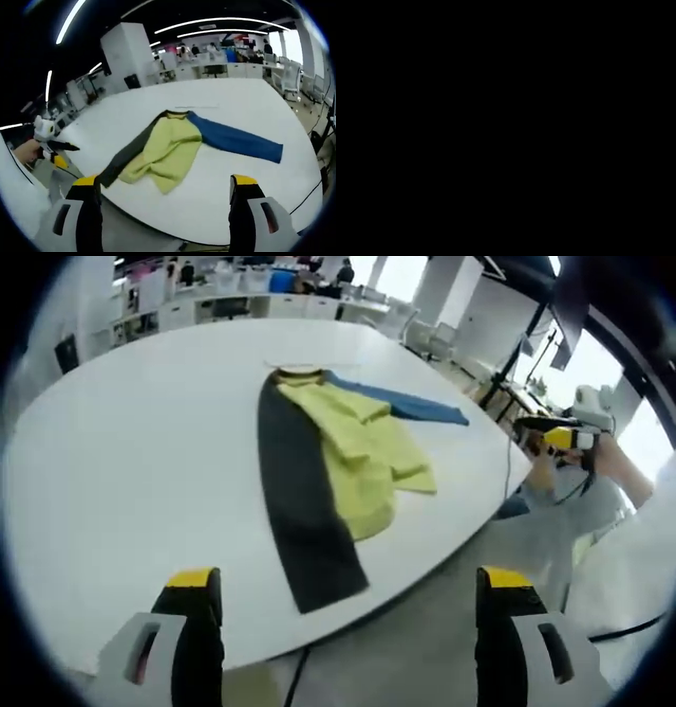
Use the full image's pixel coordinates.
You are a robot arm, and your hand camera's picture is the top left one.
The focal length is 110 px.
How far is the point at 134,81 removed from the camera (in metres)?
2.62

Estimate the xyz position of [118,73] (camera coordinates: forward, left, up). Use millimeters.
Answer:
(2948, 1490, 1599)

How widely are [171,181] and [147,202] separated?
90 millimetres

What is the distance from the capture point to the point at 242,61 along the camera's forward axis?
168.8 centimetres

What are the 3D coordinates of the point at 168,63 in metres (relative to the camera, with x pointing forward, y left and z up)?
(2.371, -0.026, 1.450)

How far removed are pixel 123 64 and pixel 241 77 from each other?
2993 millimetres

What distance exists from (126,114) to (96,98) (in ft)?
24.41

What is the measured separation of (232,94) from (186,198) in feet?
2.15

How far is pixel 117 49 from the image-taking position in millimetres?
2453

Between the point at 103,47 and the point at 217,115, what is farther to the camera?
the point at 103,47

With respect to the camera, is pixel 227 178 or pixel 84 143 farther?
pixel 84 143

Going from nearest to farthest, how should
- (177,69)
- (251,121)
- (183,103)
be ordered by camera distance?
(251,121), (183,103), (177,69)

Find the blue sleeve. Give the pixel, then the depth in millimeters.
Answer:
(237, 140), 336 millimeters

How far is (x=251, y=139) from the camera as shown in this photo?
316mm

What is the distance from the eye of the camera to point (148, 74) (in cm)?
287.1

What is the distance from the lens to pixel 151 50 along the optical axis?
302.8 cm

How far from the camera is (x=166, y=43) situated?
5.94 meters

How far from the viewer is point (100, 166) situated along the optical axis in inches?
16.14

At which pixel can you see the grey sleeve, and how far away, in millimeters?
(129,157), 399 millimeters
